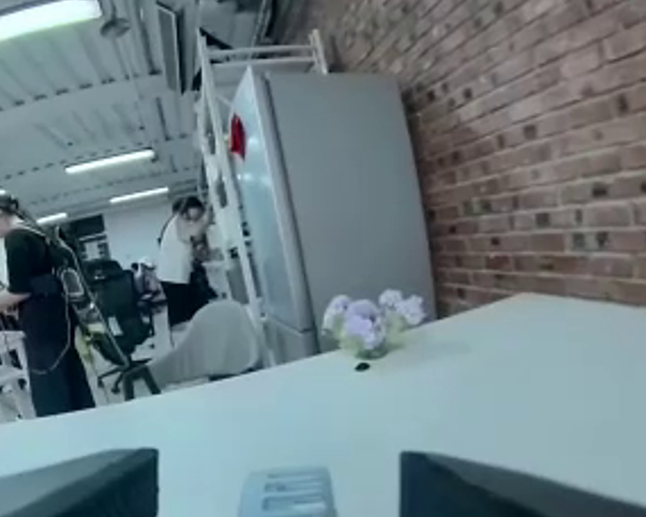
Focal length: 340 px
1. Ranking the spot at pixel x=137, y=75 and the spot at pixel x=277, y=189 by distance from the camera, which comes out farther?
The spot at pixel x=137, y=75.
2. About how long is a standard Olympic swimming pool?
An Olympic swimming pool is 50 metres long.
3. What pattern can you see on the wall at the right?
The wall has rows of reddish-brown bricks separated by lighter mortar lines.
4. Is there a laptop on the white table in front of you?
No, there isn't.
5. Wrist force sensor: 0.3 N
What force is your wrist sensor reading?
My wrist force sensor is reading 0.3 N.
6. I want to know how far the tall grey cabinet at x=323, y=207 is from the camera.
Around 1098 mm.
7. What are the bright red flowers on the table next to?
The flowers are pale purple rather than bright red, and they are next to the tall grey appliance or cabinet.
